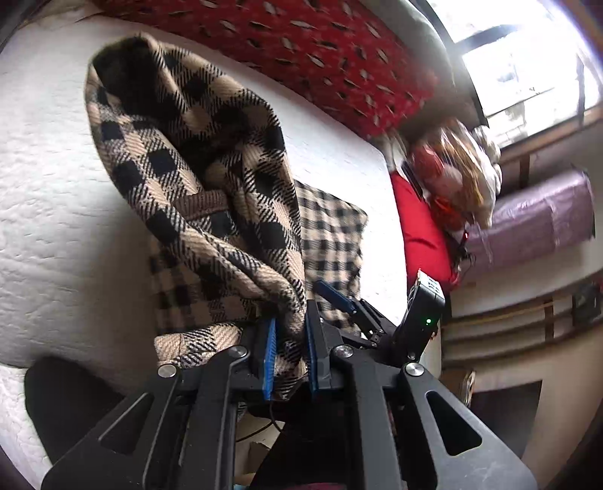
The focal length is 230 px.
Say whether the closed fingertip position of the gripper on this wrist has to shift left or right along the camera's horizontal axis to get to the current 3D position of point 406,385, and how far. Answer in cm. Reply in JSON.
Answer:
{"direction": "right", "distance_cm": 3.8}

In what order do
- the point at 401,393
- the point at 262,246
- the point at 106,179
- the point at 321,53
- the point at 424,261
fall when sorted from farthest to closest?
the point at 424,261 > the point at 321,53 > the point at 106,179 > the point at 262,246 > the point at 401,393

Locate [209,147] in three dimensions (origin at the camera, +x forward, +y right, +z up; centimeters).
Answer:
(12.8, -5.3, 6.3)

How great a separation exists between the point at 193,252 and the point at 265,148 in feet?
0.23

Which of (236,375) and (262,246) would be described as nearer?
(236,375)

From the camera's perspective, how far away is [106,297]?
0.18 m

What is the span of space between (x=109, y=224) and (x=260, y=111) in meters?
0.21

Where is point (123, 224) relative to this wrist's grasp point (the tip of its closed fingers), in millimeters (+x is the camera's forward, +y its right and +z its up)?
(80, -193, 63)

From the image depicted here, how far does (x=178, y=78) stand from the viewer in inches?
3.94

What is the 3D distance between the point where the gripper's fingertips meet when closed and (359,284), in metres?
0.31

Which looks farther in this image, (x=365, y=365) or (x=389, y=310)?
(x=389, y=310)

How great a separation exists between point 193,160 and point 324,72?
505mm

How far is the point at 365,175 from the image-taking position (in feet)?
1.85

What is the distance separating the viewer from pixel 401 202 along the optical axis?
70.3 cm

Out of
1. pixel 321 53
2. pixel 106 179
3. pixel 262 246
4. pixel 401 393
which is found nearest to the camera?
pixel 401 393

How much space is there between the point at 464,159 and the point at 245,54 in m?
0.91

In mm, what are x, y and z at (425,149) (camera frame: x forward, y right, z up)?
(778, 536, 406)

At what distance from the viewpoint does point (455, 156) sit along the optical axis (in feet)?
2.44

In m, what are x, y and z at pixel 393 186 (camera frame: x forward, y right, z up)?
(0.700, 0.328, 0.205)

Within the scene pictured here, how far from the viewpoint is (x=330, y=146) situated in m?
0.49

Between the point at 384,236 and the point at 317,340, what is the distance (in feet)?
1.67

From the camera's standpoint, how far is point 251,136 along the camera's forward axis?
0.12 meters

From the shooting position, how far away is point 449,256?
37.86 inches

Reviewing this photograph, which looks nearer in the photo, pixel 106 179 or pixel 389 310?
pixel 106 179

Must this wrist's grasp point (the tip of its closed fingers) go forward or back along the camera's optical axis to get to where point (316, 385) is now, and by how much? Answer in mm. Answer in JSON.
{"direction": "back", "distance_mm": 61}

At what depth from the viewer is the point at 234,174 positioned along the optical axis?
4.74 inches

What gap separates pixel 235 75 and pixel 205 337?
0.50m
